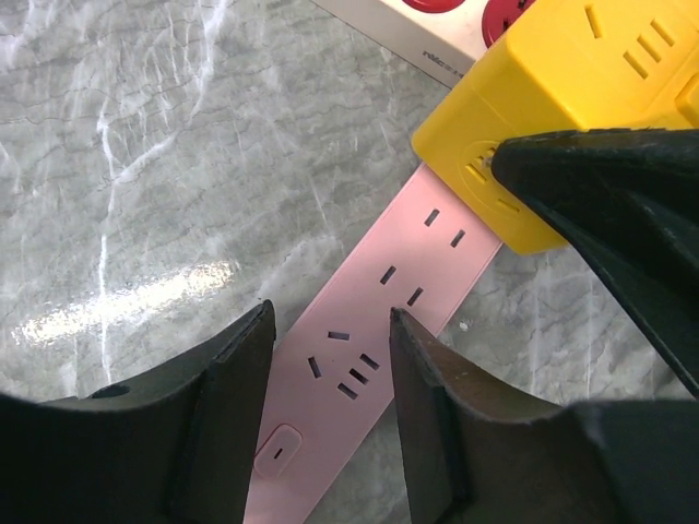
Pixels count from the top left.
The yellow plug seen at x=581, y=64 is the target; the vertical direction the pink power strip seen at x=426, y=251 needs to travel in the image is up.
Best lateral move for the gripper to clear the pink power strip seen at x=426, y=251: left.
With respect to the fingertips, the yellow plug seen at x=581, y=64 shows up on the right side of the frame.
Camera depth of the pink power strip seen at x=426, y=251 relative to the yellow plug seen at x=581, y=64: farther.
